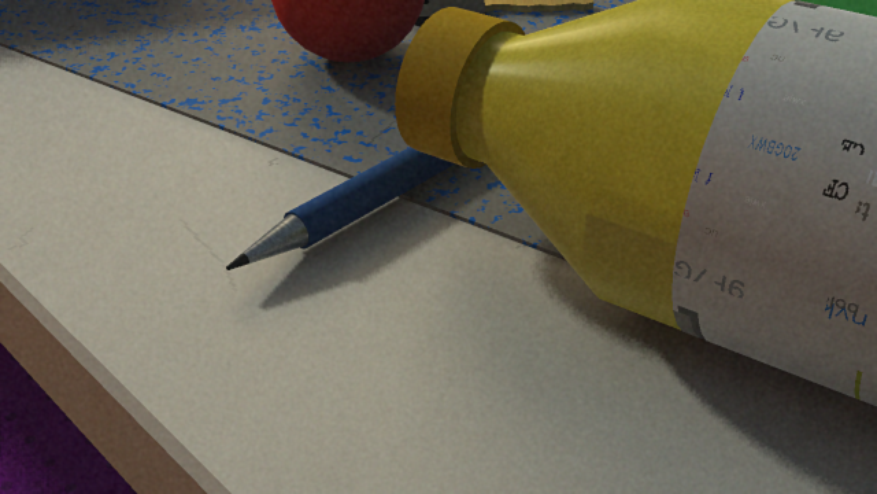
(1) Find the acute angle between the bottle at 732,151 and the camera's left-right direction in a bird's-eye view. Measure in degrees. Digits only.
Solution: 35
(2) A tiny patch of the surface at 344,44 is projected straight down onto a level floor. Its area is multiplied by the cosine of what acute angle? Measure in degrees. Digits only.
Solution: 61
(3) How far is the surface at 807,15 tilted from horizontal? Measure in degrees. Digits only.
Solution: 2
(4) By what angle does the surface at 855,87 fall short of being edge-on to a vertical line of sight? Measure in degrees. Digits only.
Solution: 62
